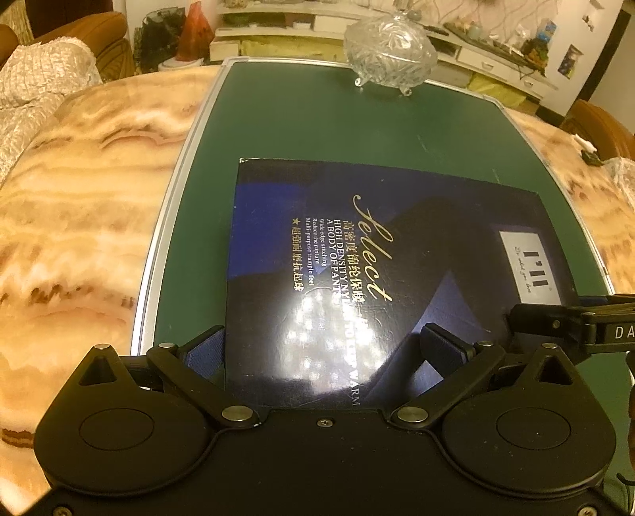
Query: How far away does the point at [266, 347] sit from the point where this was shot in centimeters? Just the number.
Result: 13
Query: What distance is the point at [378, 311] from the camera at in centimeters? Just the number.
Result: 14
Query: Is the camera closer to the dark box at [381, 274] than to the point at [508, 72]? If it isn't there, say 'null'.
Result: Yes.
